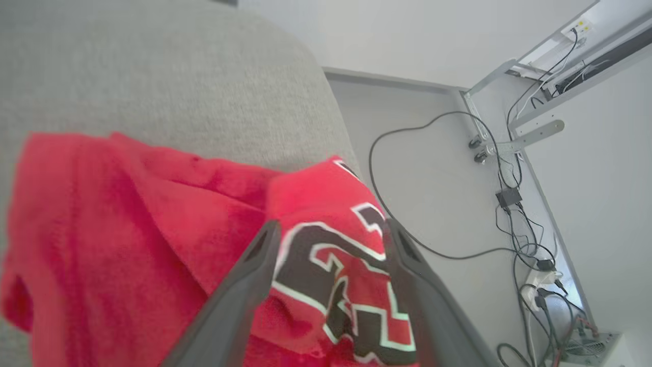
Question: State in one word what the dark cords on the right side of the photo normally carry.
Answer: Electricity

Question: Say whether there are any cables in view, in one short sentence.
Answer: Yes, there are cables in view.

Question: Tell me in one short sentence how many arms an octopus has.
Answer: An octopus has eight arms.

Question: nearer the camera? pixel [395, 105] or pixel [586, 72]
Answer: Pixel [395, 105].

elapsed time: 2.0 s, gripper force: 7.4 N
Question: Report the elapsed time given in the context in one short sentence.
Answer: The elapsed time is 2.0 s.

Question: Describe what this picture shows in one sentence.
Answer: Two dark gripper fingers are at a piece of red fabric with a black and white pattern, lying on a grey surface, with tangled cables on the right.

